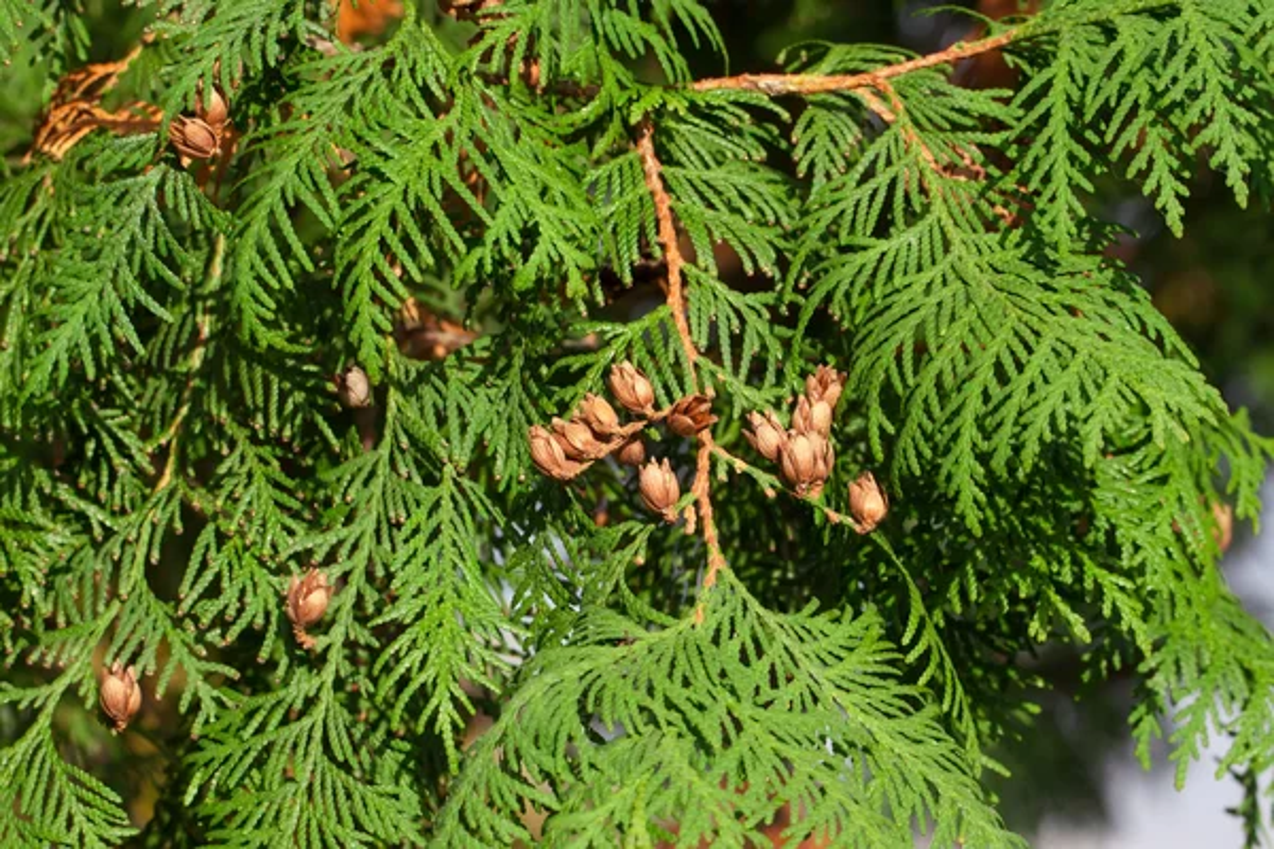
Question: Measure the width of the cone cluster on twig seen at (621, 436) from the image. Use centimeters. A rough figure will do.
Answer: 3

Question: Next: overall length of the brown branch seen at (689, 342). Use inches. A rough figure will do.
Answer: 3

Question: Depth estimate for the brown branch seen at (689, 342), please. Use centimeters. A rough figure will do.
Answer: 33

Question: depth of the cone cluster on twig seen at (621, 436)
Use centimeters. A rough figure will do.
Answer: 32

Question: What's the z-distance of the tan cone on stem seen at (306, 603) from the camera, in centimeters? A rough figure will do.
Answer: 32

